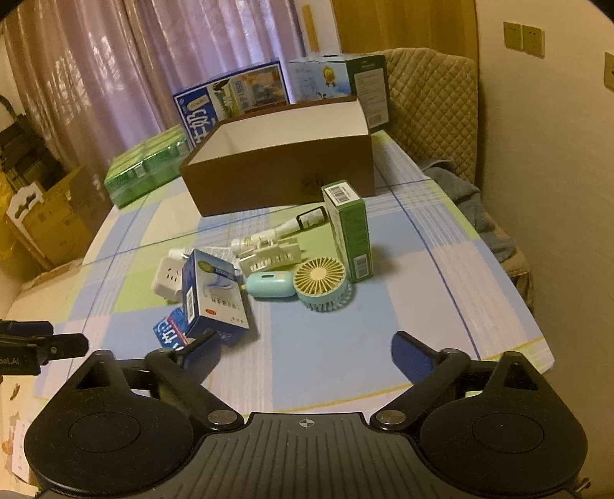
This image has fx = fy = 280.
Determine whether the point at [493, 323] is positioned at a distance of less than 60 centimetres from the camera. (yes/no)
Yes.

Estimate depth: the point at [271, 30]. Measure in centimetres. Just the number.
118.8

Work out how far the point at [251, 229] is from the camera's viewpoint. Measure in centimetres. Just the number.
49.4

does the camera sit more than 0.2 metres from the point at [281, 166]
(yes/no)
Yes.

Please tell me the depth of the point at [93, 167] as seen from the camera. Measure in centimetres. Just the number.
149.9

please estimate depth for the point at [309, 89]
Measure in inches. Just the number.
27.3

